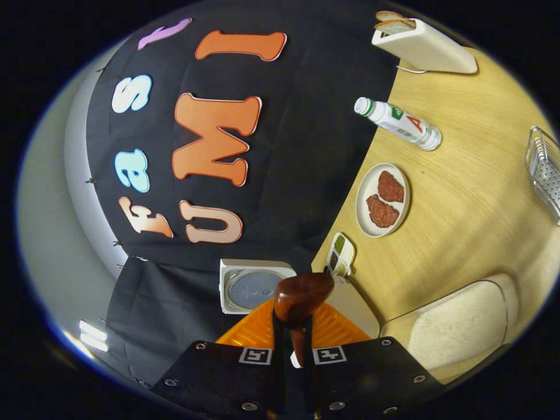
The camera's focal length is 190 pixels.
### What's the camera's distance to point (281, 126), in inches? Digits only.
22.3

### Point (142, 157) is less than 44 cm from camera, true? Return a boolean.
false

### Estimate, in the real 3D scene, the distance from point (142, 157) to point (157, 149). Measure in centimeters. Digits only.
9.0

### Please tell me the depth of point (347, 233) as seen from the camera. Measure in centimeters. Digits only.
63.6

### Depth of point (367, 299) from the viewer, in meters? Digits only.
0.428

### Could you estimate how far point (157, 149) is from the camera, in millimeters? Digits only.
586

